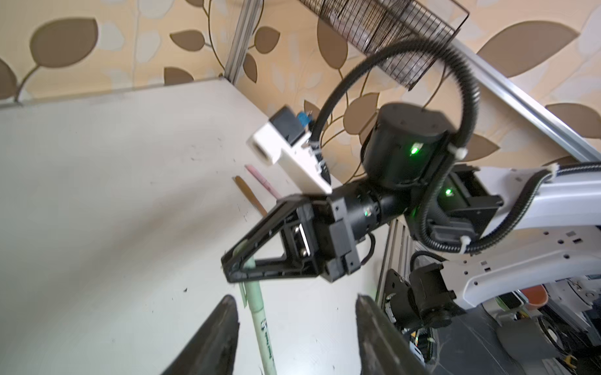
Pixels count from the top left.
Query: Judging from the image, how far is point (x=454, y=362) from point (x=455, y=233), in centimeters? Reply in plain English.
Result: Going straight from point (x=454, y=362) to point (x=455, y=233) covers 42.7 cm.
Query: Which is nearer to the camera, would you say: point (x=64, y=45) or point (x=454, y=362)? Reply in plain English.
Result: Between point (x=64, y=45) and point (x=454, y=362), the one closer to the camera is point (x=64, y=45).
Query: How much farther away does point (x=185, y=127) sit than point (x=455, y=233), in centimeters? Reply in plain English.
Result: Along the viewing axis, point (x=185, y=127) lies beyond point (x=455, y=233) by 27.2 cm.
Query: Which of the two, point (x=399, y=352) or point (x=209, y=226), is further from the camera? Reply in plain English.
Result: Checking point (x=399, y=352) against point (x=209, y=226), the farther from the camera turns out to be point (x=209, y=226).
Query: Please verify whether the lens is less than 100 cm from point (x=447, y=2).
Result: Yes
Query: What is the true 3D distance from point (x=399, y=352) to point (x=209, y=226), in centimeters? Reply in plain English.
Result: Taking depth into account, point (x=399, y=352) and point (x=209, y=226) are 37.6 cm apart.
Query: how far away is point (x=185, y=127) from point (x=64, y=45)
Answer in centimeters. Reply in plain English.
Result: The actual distance between point (x=64, y=45) and point (x=185, y=127) is close to 21.9 cm.
